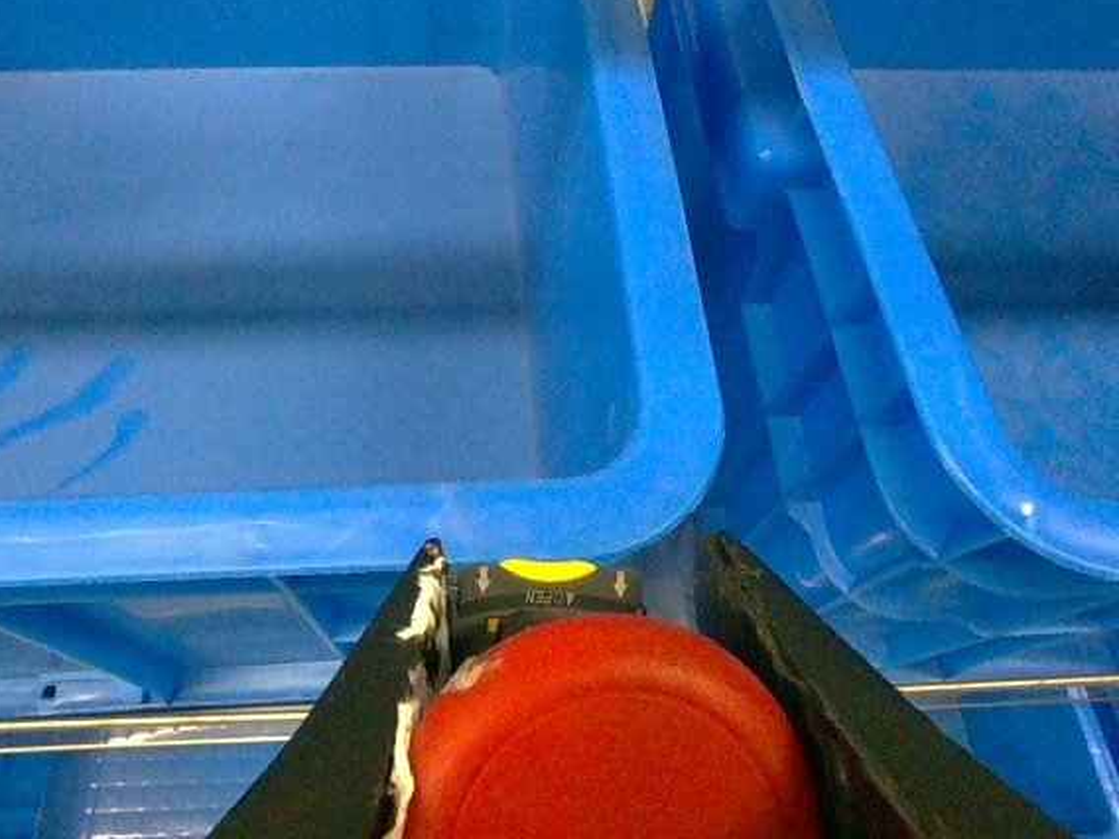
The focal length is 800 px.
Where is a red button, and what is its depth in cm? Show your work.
Position in the image: (599, 725)
Endpoints: (420, 726), (789, 726)
Apparent size = 789 - 420 = 369 px
Actual size: about 3.2 cm
Depth = focal length * actual size / apparent size = 800 * 3.2 / 369 = 6.9 cm
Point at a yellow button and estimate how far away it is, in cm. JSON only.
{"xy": [542, 572], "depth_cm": 9.4}
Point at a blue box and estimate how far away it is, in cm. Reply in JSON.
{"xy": [276, 268], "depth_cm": 36.3}
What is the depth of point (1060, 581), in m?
0.16
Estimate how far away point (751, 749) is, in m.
0.07
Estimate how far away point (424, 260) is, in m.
0.36
